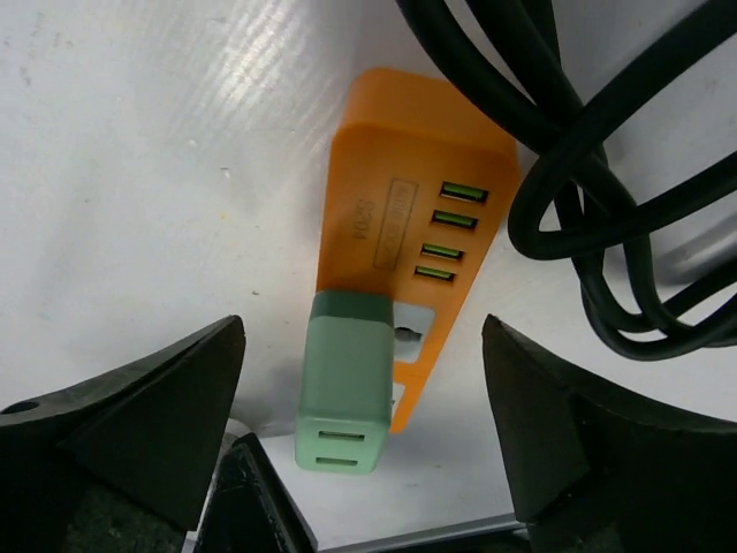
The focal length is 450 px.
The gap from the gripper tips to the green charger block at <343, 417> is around 3.1 cm.
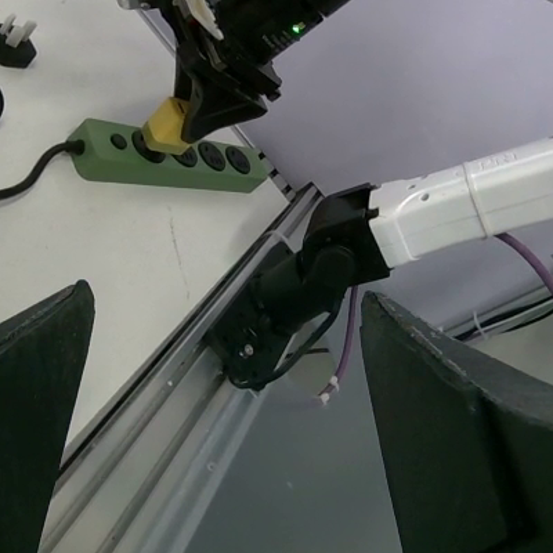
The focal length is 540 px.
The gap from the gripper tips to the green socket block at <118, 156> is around 34.1 cm.
